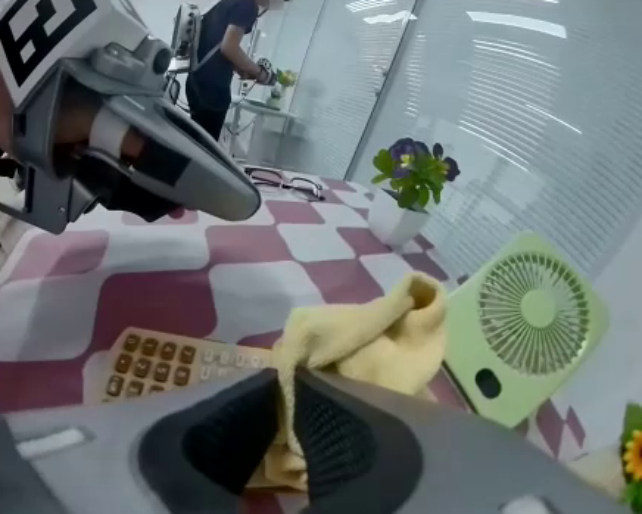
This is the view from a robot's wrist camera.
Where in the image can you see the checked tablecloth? x=109, y=289
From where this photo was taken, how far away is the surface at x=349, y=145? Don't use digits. Forty-seven inches
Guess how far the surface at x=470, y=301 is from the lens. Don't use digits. Eight inches
